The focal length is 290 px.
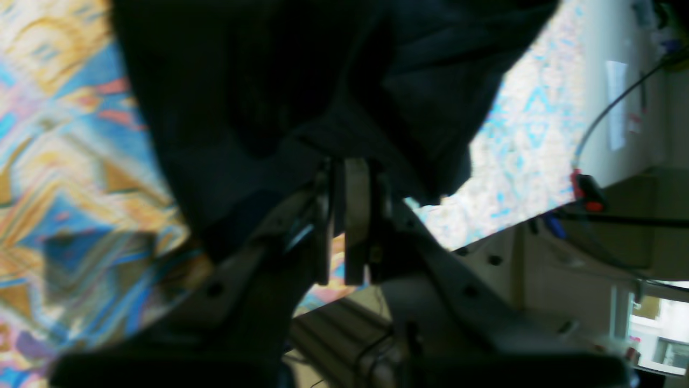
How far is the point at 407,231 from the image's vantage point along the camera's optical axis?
0.270 ft

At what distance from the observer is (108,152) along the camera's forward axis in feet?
0.506

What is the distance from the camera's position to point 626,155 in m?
0.820

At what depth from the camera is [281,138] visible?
19.5cm

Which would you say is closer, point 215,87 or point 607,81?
point 215,87

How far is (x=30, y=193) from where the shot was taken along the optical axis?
0.451ft

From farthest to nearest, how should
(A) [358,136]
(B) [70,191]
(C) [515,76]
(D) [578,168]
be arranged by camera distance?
1. (D) [578,168]
2. (C) [515,76]
3. (A) [358,136]
4. (B) [70,191]

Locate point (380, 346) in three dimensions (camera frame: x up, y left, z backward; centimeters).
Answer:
(-13.6, -2.7, -26.4)

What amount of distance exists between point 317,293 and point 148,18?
207 mm

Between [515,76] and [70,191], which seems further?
[515,76]

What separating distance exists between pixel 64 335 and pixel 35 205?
2.64 inches

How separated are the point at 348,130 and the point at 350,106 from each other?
0.017m

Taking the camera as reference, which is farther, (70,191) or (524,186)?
(524,186)

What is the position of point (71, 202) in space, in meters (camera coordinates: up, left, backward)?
(-0.003, 0.141, -0.146)

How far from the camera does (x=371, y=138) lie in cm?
22.3

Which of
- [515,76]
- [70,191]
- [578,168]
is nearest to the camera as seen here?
[70,191]

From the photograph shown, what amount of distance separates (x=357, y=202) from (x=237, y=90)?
123mm

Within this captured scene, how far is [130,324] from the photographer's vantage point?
0.531 feet

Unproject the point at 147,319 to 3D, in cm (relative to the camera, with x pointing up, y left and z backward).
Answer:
(-7.1, 11.6, -16.7)

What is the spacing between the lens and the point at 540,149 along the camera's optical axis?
1.586 ft

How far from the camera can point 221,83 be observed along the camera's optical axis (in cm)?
17.0

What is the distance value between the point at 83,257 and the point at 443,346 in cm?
18.1

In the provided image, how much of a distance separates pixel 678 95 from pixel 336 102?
1582 millimetres
